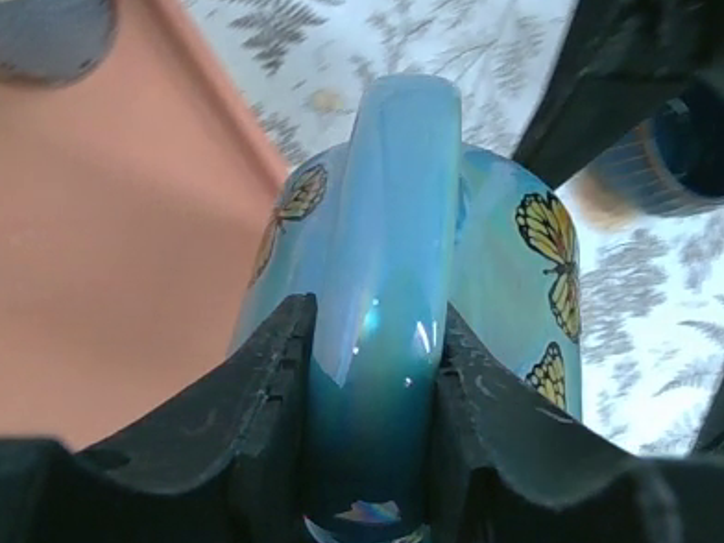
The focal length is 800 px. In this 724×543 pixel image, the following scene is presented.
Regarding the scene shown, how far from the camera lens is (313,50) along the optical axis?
39.7cm

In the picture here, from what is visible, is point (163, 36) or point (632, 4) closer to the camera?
point (632, 4)

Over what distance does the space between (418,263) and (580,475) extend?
0.169ft

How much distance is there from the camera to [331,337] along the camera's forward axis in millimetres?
115

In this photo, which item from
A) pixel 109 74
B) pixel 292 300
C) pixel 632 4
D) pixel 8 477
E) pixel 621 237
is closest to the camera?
pixel 8 477

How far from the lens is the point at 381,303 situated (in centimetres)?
11.5

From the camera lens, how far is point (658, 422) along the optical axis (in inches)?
17.35

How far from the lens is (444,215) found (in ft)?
0.41

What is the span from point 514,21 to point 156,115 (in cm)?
19.6

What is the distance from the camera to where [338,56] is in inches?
15.73

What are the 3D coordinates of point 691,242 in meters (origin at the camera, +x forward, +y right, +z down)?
(0.443, 0.186, -0.017)

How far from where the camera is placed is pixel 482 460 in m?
0.08

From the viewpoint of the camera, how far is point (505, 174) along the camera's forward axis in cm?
18.1

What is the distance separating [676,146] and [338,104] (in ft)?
0.62

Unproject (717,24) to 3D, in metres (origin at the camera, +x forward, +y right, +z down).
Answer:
(0.211, 0.098, -0.068)

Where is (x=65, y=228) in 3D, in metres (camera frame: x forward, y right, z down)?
(0.359, -0.133, -0.020)

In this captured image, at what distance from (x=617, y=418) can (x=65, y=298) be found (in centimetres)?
29.1

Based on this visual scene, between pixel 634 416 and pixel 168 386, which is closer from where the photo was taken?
pixel 168 386

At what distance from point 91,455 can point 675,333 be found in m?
0.42

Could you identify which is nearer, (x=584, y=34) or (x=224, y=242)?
(x=584, y=34)

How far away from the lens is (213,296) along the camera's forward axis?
0.37 metres

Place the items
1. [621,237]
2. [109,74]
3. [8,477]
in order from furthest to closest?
[621,237] → [109,74] → [8,477]

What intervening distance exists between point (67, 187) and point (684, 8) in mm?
269
